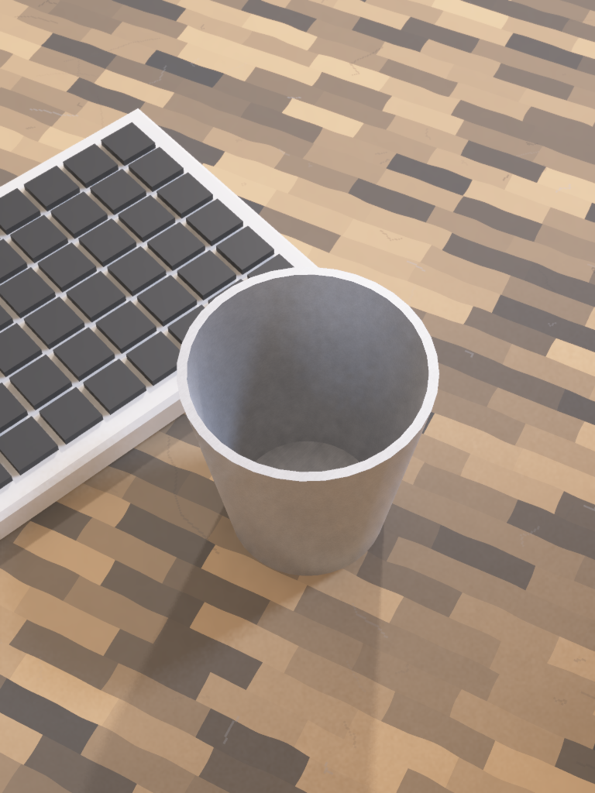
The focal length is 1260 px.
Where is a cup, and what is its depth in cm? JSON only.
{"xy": [307, 410], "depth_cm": 44.0}
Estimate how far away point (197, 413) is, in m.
0.38
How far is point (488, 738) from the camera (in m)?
0.40
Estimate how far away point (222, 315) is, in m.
0.39
